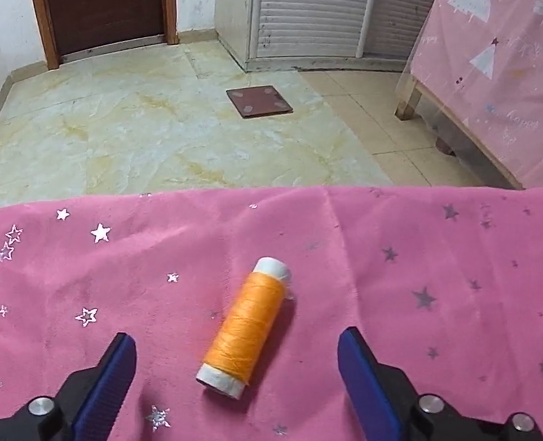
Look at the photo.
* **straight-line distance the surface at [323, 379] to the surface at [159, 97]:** 5.6 ft
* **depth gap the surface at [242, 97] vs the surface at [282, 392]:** 5.0 ft
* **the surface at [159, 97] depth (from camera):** 5.2 ft
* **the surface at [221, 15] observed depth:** 6.2 ft
